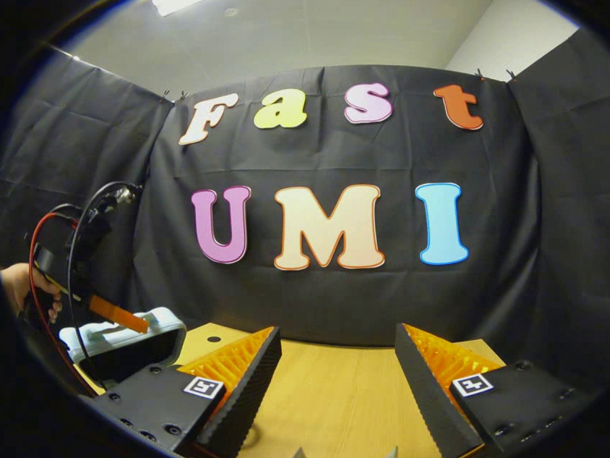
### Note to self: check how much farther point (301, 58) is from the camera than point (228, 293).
99.7 cm farther.

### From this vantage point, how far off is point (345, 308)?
I'd say 74.0 cm.

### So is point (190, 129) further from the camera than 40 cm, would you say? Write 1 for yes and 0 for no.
1

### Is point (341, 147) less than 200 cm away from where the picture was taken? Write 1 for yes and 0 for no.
1

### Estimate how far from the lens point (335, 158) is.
It's about 80.1 cm away.

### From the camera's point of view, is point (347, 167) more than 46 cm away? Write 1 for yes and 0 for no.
1

